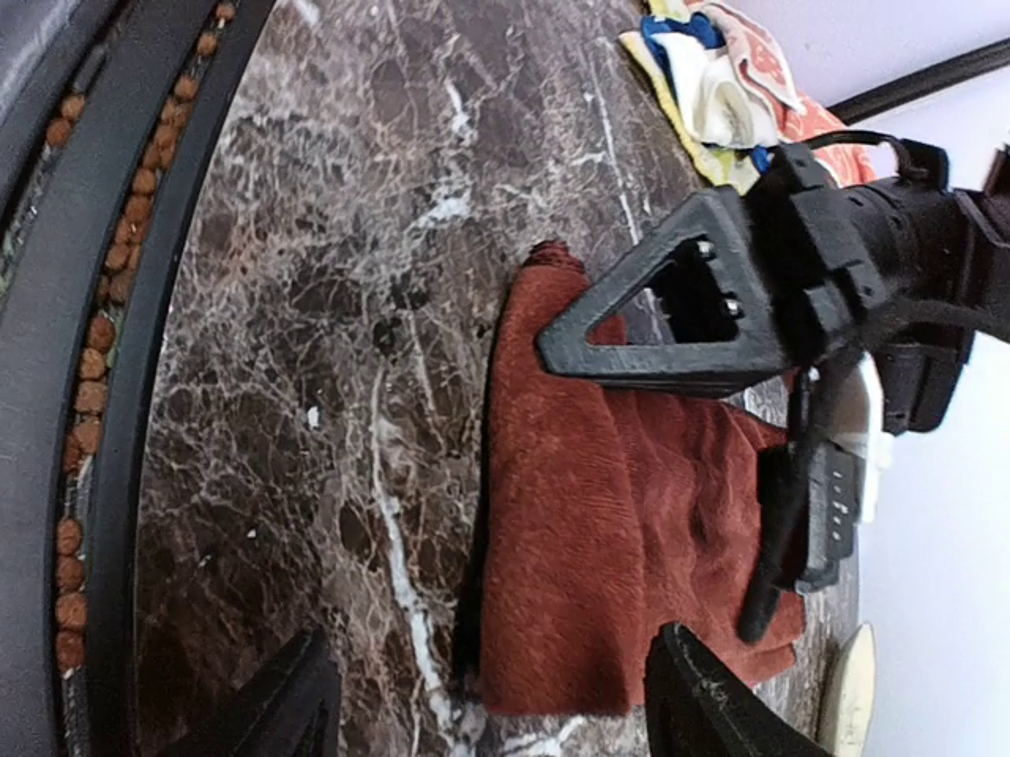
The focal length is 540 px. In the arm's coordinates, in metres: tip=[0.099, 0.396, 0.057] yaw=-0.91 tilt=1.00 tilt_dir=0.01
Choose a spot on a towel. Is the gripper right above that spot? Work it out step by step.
Towel: pixel (625, 521)
Spot straight below the gripper: (358, 619)
Gap right in the image ≈ 0.053 m
Gap up in the image ≈ 0.026 m
Image right, in the arm's axes = (cos(yaw), sin(yaw)) = (cos(-0.91), sin(-0.91)) = (0.614, -0.790)
Image up, in the arm's axes = (-sin(yaw), cos(yaw)) = (0.790, 0.614)
Move = gap right * image right + gap up * image up = 0.053 * (0.614, -0.790) + 0.026 * (0.790, 0.614) = (0.053, -0.026) m
New position = tip + move = (0.099, 0.396) + (0.053, -0.026) = (0.152, 0.370) m
Distance to move = sqrt(0.053^2 + (-0.026)^2) = 0.059 m
Lined up (within 0.02 m)? 0.059 >= 0.02, so no
